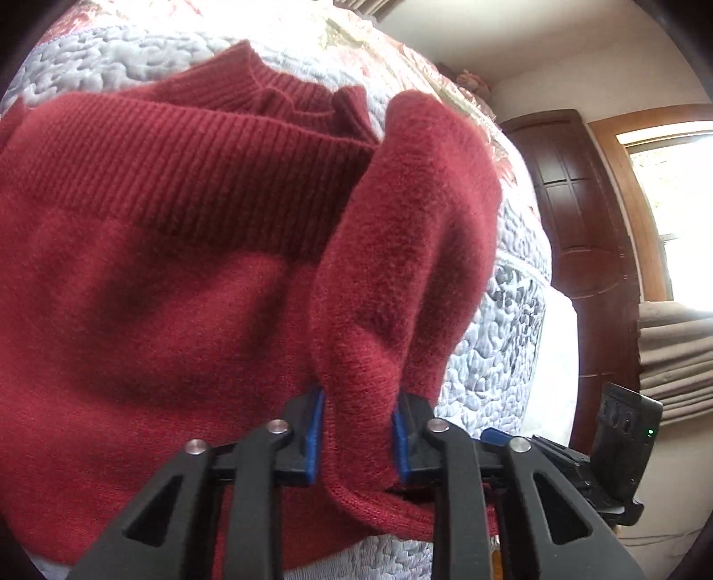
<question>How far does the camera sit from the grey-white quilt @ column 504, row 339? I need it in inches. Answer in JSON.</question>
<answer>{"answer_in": 11.4}</answer>
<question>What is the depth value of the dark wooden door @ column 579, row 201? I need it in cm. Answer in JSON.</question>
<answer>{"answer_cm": 84.0}</answer>
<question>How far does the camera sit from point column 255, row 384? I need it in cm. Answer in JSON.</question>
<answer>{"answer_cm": 12.4}</answer>
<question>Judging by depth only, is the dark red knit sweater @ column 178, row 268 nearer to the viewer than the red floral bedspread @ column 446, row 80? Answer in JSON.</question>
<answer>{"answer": true}</answer>
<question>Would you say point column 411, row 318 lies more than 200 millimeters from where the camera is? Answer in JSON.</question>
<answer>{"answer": false}</answer>
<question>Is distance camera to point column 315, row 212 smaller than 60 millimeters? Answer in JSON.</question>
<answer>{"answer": false}</answer>
